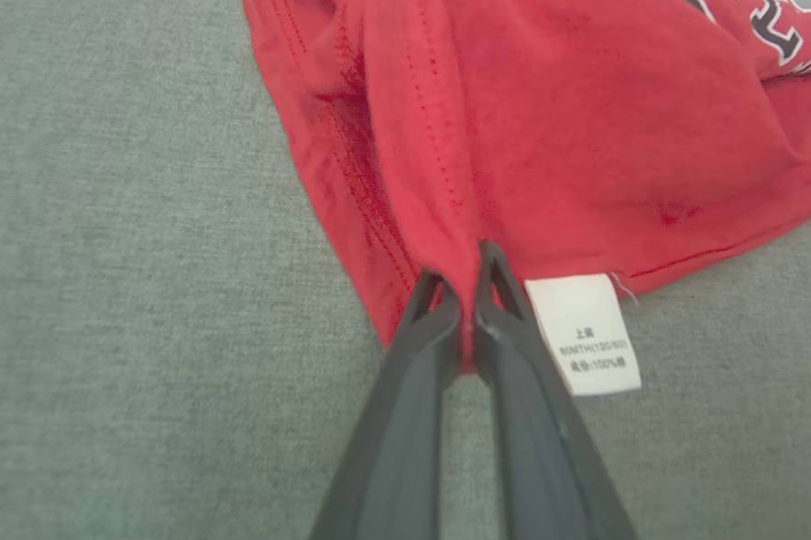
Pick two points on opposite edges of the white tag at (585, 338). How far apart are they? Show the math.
Real size ≈ 3.4 cm
Edge pixels: (566, 277), (602, 394)
Size in pixels = sqrt((602 - 566)^2 + (394 - 277)^2) = 122 px
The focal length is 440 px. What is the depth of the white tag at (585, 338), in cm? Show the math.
Distance from the camera = focal length * real size / size in pixels = 440 * 3.4 / 122 = 12.3 cm
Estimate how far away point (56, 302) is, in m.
0.102
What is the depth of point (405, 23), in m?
0.108
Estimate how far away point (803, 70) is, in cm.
19.8
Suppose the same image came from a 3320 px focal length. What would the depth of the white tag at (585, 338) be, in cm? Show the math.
Distance from the camera = focal length * real size / size in pixels = 3320 * 3.4 / 122 = 92.5 cm
